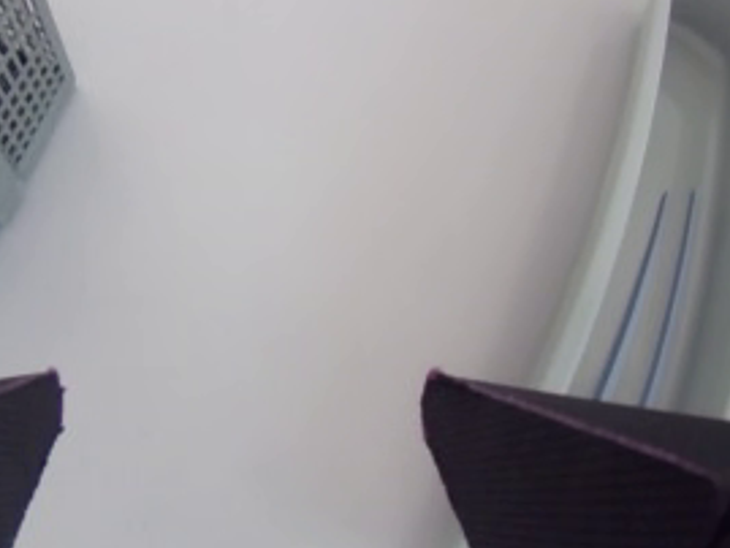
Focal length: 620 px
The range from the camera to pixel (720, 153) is 303 mm.
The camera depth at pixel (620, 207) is 226 mm.
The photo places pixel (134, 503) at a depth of 209 mm.
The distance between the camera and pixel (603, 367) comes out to 255 mm.
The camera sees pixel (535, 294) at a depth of 262 mm.
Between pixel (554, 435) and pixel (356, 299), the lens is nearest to pixel (554, 435).
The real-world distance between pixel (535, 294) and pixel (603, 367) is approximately 45 mm.
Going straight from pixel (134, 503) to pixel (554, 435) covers 186 mm.
